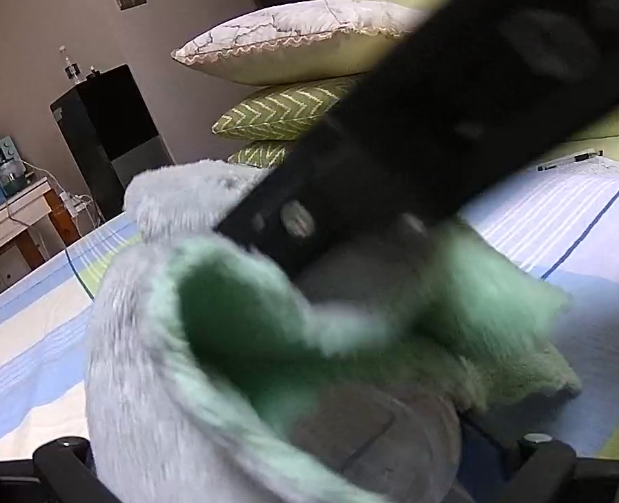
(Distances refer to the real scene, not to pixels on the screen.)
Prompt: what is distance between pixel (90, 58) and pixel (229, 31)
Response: 177.1 cm

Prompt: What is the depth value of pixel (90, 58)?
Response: 230.0 cm

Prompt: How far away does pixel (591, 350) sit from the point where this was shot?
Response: 17.6 cm

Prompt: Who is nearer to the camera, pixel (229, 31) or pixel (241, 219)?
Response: pixel (241, 219)

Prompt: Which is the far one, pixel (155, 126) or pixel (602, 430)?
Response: pixel (155, 126)

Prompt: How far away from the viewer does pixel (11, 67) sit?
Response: 272.4 cm

